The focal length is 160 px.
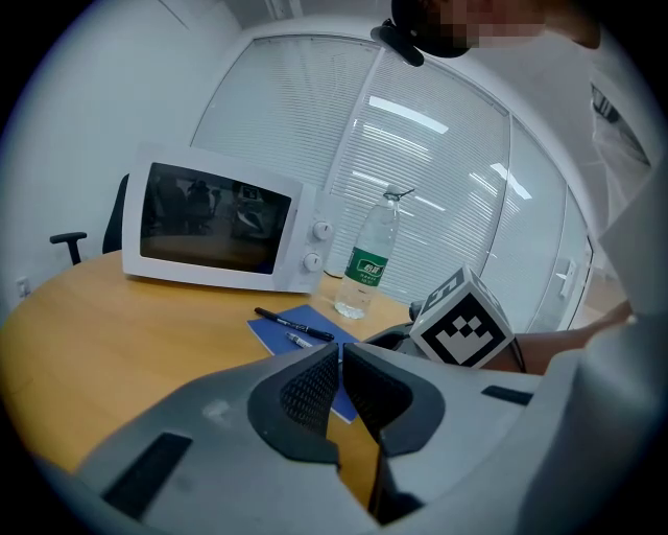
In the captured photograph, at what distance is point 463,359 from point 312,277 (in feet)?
1.07

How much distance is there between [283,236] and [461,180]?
1.04 metres

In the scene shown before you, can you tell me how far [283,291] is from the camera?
34.8 centimetres

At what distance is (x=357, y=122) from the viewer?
2.241ft

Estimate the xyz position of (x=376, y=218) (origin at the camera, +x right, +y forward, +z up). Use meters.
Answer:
(0.085, 0.330, 0.107)

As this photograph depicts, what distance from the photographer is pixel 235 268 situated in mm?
277

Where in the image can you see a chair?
(74,246)

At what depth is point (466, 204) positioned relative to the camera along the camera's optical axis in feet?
2.44

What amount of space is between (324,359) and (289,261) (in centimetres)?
26.8

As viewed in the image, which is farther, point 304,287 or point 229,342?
point 304,287

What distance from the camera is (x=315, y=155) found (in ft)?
2.41

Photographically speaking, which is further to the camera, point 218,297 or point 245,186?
point 218,297

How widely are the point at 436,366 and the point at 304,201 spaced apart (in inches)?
12.25

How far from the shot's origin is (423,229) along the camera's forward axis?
78.9cm

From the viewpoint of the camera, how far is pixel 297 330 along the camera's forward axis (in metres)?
0.26

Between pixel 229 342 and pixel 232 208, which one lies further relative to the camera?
pixel 232 208

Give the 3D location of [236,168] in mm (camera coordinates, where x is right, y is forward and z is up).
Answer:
(-173, 217, 170)

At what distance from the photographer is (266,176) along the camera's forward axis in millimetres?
248
